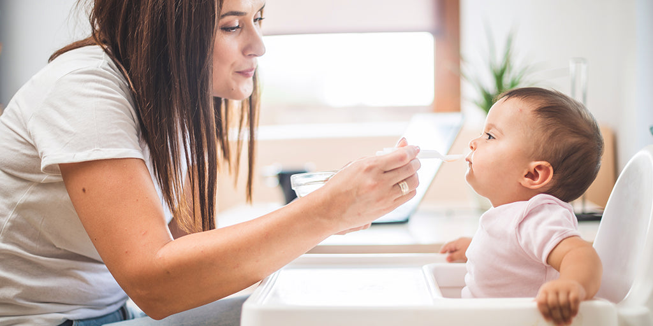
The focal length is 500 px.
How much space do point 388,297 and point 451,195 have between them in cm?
146

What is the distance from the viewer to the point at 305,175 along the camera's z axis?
0.83 meters

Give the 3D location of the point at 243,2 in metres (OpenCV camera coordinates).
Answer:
(-0.15, -0.30, 0.92)

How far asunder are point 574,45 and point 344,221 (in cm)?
158

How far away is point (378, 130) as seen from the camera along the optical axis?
232 cm

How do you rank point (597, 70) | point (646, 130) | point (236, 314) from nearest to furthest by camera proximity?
point (236, 314)
point (646, 130)
point (597, 70)

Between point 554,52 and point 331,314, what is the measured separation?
1717 millimetres

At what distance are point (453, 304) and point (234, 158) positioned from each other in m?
1.66

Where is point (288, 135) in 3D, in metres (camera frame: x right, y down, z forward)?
(-0.18, -0.13, 2.31)

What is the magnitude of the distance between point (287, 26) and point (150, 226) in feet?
6.12

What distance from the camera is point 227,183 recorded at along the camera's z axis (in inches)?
87.1

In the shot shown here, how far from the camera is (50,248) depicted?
812mm

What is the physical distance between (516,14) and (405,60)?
0.57m

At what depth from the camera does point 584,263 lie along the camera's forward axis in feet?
1.99

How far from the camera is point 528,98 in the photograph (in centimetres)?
85

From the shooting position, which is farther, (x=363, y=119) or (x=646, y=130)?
(x=363, y=119)

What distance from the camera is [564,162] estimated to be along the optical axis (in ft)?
2.64

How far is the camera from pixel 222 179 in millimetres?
2195

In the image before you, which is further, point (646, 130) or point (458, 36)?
point (458, 36)

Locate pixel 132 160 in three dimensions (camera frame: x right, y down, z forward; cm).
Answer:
(-27, 0, 70)

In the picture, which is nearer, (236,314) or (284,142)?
(236,314)

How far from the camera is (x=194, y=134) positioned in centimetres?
84

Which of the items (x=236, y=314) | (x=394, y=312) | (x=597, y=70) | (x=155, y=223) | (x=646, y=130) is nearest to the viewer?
(x=394, y=312)
